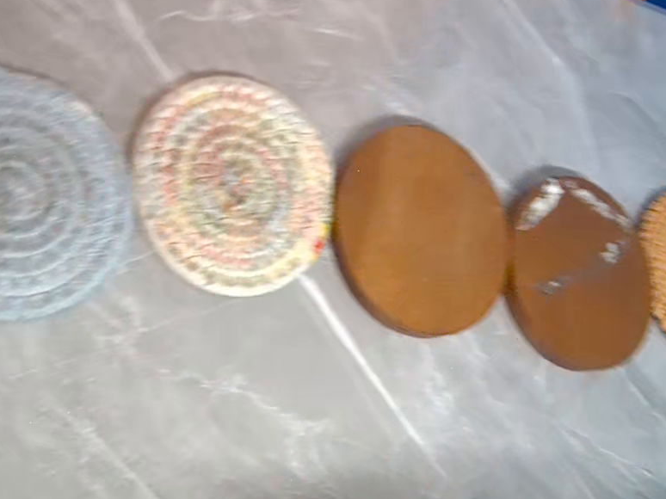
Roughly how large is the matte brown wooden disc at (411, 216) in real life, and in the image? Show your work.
True size ≈ 10.8 cm
Edges: (372, 137), (467, 327)
Size in the image = sqrt((467 - 372)^2 + (327 - 137)^2) = 212 px
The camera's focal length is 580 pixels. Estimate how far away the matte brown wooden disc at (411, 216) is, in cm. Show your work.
Distance = focal length * true size / size in the image = 580 * 10.8 / 212 = 29.5 cm
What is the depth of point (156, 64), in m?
0.29
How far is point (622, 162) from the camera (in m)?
0.39
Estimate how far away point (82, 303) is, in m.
0.26
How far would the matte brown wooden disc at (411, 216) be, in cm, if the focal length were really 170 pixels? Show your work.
Distance = focal length * true size / size in the image = 170 * 10.8 / 212 = 8.7 cm
